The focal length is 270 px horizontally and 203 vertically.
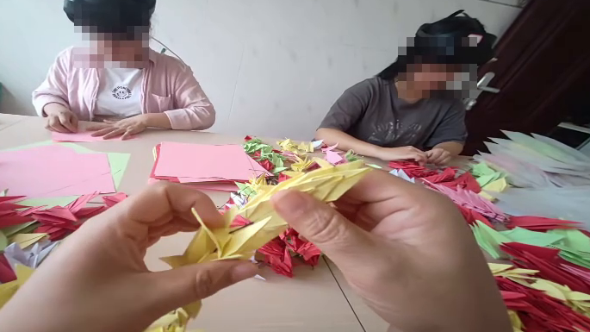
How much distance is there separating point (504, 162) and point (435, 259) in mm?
1159

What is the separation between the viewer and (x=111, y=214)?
105 mm

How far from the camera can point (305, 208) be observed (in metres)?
0.117

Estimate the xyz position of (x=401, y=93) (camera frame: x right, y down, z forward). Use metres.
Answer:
(0.355, -0.331, 1.106)

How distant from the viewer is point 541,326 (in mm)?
401

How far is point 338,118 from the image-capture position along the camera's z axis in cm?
108.9

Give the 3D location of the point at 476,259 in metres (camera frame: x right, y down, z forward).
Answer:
(0.068, 0.049, 0.122)

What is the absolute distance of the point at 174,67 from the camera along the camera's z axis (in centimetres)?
83.5

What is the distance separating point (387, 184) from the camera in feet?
0.432

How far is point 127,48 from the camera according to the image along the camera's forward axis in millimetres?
694

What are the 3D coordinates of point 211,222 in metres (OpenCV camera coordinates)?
(-0.043, 0.039, 0.132)

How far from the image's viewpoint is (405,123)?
1.194m

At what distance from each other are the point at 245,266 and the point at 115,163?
57.6cm

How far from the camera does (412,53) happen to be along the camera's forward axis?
41.46 inches
